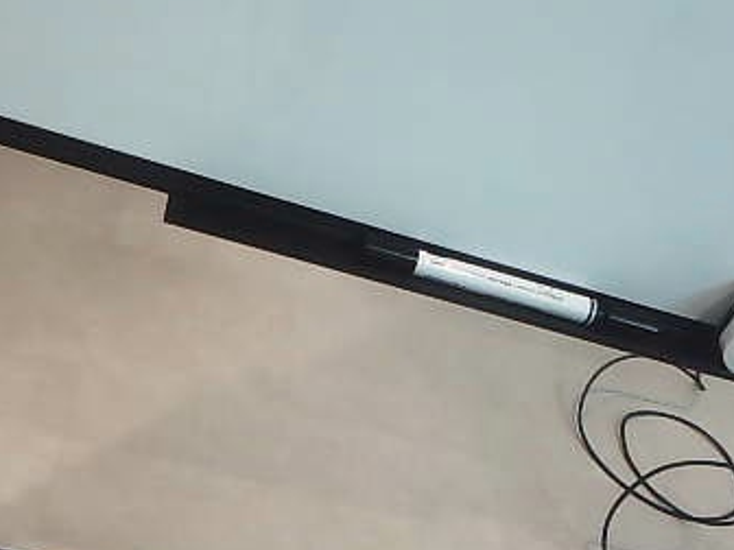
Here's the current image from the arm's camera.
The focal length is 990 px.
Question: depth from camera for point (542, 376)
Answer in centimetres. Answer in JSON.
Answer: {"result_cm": 172.0}

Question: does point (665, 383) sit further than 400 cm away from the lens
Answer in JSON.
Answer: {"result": false}

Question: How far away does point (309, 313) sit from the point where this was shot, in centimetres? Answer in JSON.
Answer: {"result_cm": 163.4}

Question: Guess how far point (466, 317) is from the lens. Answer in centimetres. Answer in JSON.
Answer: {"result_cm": 178.3}

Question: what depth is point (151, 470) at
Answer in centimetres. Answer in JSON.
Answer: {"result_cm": 124.8}

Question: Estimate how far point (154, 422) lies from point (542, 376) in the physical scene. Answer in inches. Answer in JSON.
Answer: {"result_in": 28.1}

